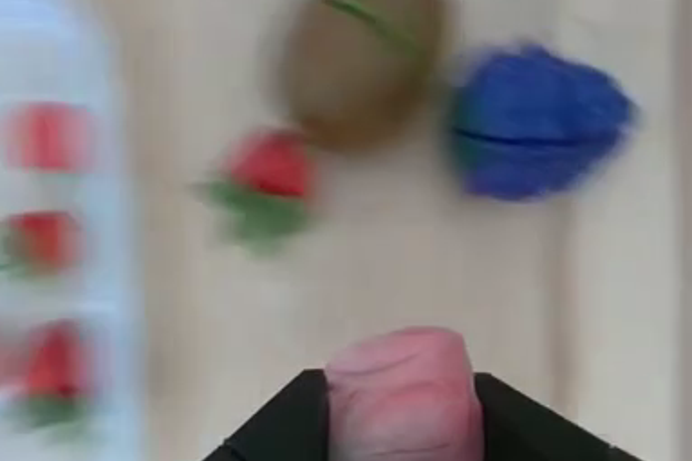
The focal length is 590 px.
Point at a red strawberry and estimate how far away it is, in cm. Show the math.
Location: (271, 167)
Edge pixels: (237, 157), (309, 168)
Size in pixels = √((309 - 237)² + (168 - 157)²) = 73 px
Actual size ≈ 2.3 cm
Depth = focal length × actual size / size in pixels = 590 × 2.3 / 73 = 18.6 cm
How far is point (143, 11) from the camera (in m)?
0.211
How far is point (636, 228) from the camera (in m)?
0.212
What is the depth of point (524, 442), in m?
0.079
